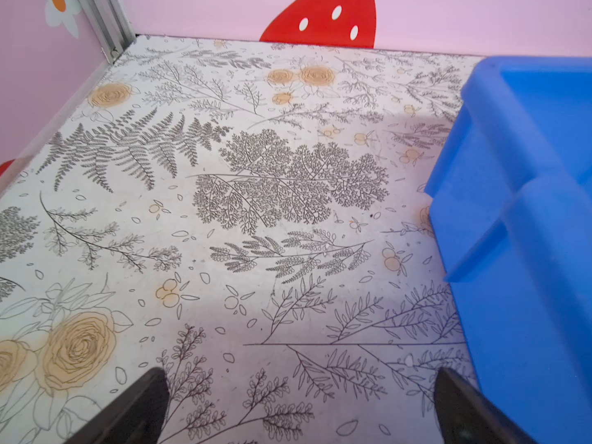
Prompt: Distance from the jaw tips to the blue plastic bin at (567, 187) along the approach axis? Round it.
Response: 2 centimetres

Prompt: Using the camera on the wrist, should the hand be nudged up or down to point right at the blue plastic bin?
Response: up

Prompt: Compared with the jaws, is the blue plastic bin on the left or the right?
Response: right

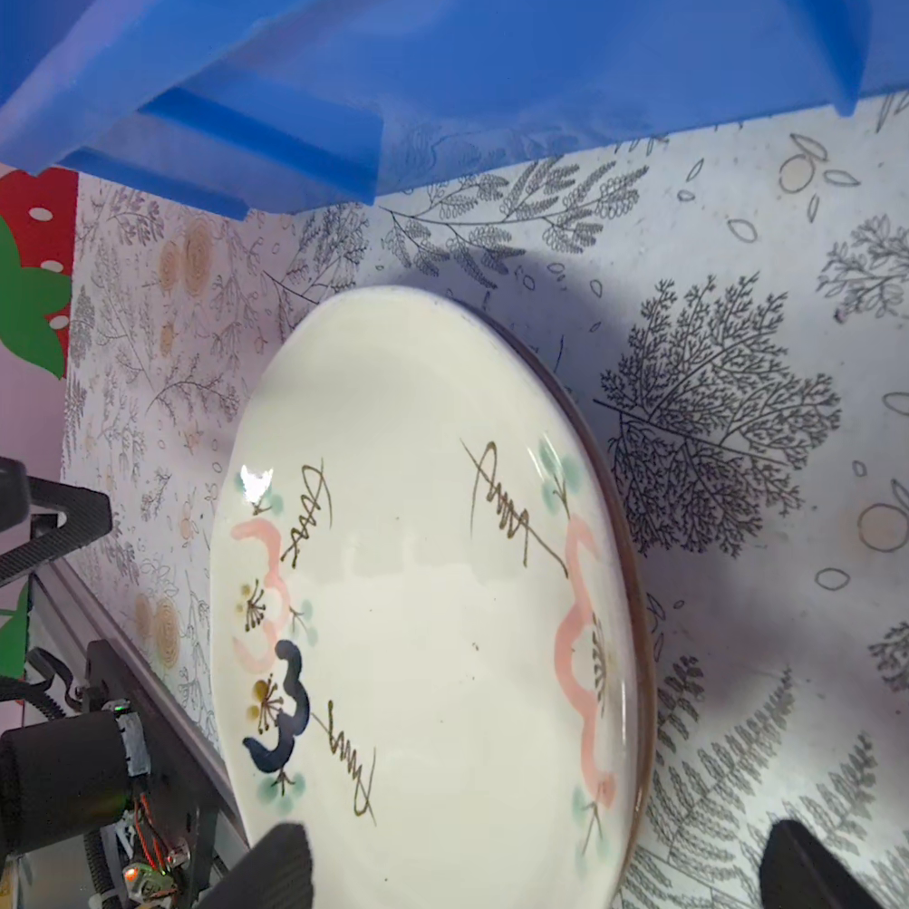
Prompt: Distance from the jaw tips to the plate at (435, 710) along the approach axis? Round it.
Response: 7 centimetres

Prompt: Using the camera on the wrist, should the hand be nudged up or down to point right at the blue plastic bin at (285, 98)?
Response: up

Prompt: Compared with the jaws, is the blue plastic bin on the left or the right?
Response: left

